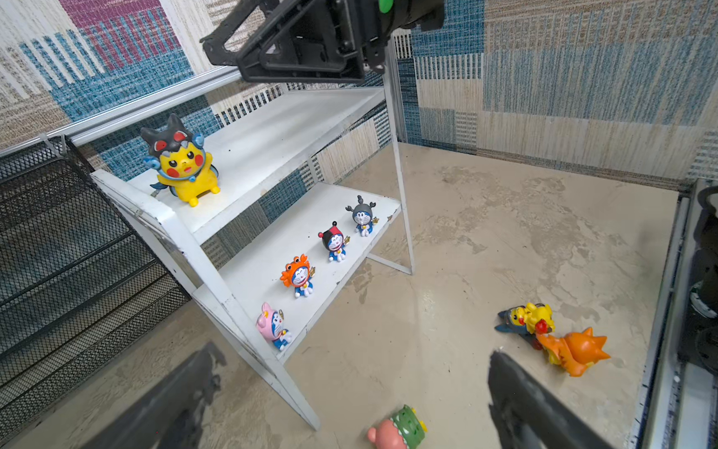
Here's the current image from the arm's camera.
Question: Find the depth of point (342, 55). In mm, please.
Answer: Depth: 174 millimetres.

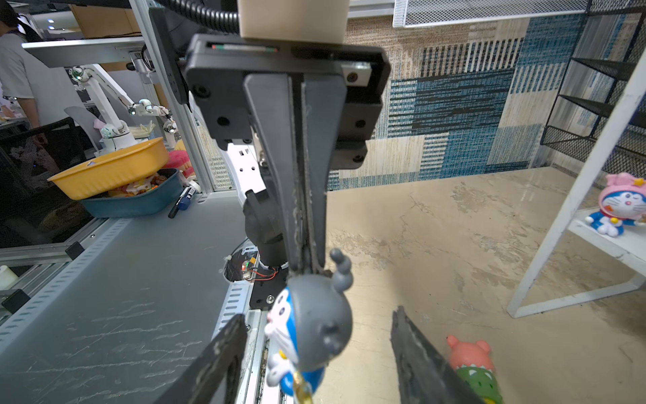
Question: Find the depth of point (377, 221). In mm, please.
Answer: Depth: 521 millimetres.

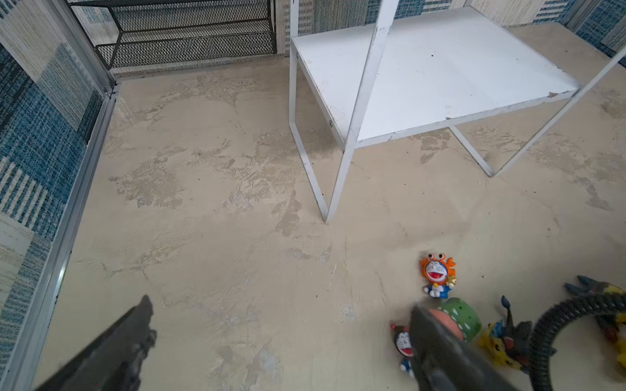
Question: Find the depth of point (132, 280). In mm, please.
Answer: Depth: 342 millimetres.

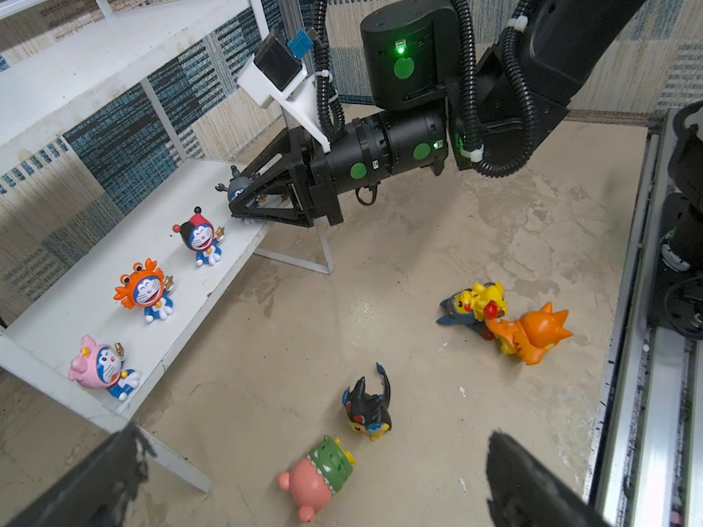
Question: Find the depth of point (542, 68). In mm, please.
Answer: Depth: 268 millimetres.

